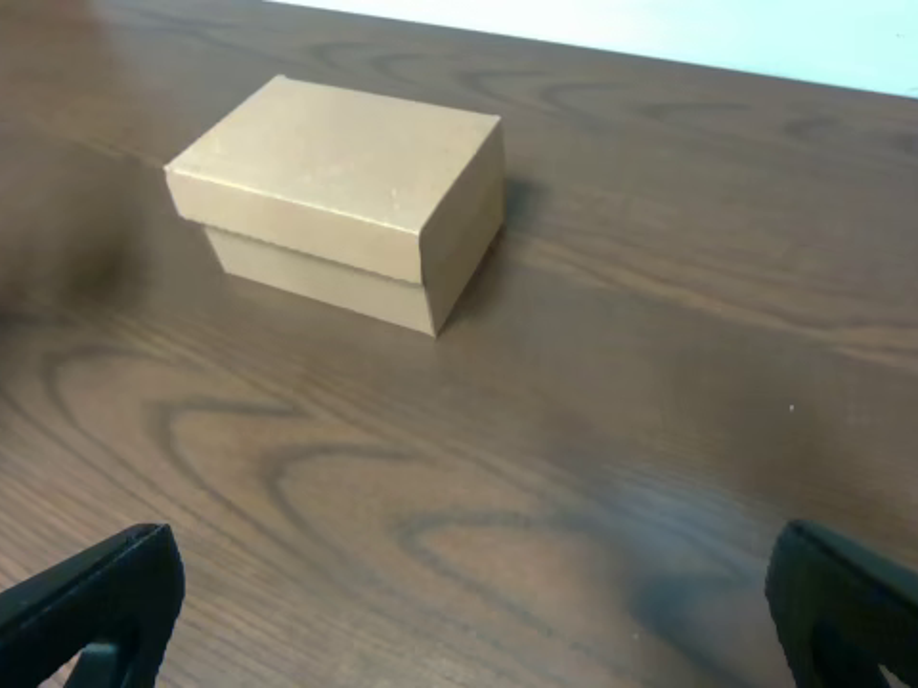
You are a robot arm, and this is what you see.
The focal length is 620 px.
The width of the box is 16 centimetres.
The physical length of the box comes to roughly 23 centimetres.
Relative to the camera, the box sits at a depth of 40 centimetres.
